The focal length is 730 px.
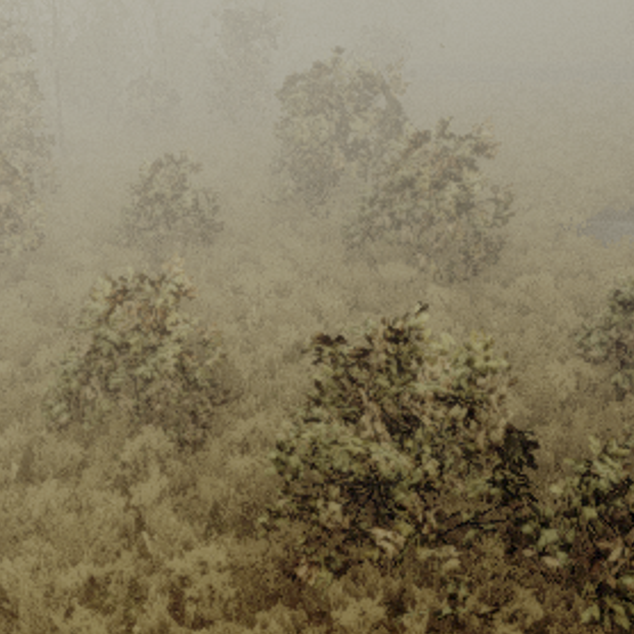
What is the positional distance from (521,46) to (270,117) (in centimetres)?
2866

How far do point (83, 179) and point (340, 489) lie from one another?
15065 mm

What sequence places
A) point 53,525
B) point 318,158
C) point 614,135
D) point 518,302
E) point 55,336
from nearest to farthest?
1. point 53,525
2. point 55,336
3. point 518,302
4. point 318,158
5. point 614,135

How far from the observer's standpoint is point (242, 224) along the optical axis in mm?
15680

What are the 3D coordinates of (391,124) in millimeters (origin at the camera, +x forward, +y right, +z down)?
(17056, 1679, -4585)

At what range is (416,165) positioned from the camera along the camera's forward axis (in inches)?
499

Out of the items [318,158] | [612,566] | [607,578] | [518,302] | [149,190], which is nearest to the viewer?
[612,566]

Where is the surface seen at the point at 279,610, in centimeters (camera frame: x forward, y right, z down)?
(694, -39, 253)

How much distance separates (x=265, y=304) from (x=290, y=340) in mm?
1401

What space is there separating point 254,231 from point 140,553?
8.80 meters

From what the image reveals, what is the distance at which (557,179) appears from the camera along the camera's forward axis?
61.4 feet

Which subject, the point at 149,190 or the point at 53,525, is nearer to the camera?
the point at 53,525

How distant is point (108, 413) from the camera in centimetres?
877

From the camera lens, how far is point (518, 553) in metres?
7.86

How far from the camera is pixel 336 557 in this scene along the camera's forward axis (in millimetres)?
7360

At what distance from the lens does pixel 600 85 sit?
31.6 meters

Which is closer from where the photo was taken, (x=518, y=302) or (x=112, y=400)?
(x=112, y=400)

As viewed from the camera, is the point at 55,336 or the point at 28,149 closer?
the point at 55,336

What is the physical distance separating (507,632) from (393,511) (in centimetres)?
134

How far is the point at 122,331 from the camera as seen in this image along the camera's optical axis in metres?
8.25
